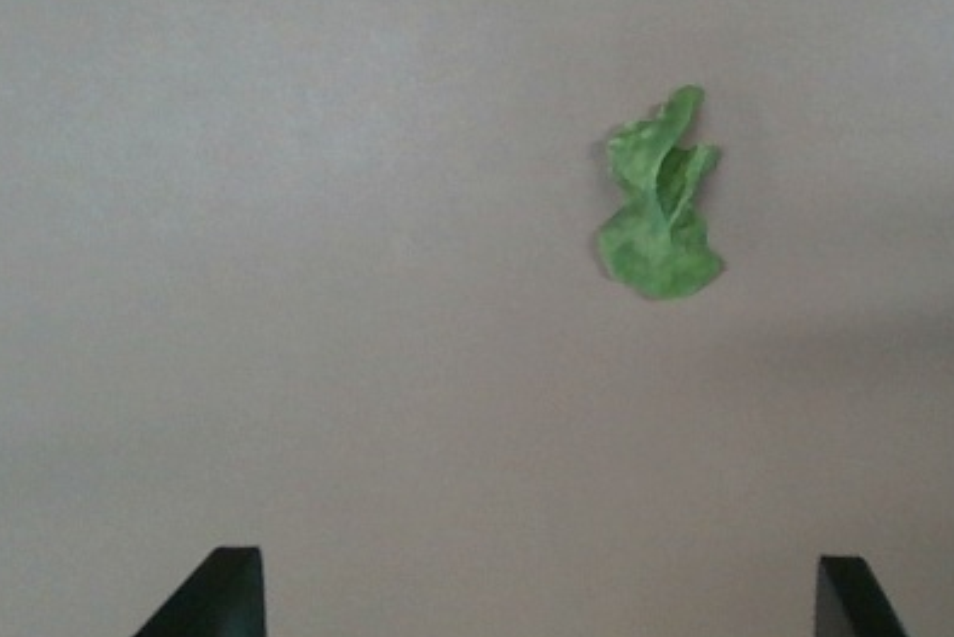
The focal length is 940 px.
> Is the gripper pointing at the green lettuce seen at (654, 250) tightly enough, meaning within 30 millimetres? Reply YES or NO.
NO
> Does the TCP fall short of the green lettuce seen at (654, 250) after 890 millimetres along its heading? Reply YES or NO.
NO
